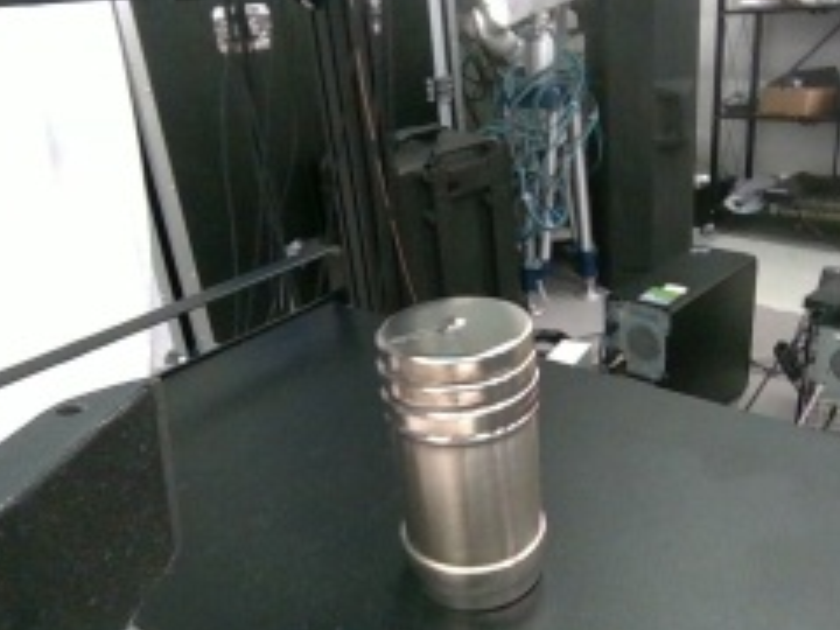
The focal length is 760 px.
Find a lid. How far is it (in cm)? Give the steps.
Location: (456, 341)
Edge pixels: (376, 341), (530, 341)
Size in pixels = 530 - 376 = 154 px
Actual size ≈ 3.9 cm
Distance from the camera = focal length * actual size / size in pixels = 760 * 3.9 / 154 = 19.2 cm
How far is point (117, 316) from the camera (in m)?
1.741
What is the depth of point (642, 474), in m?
0.265
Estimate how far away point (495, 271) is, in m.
2.195
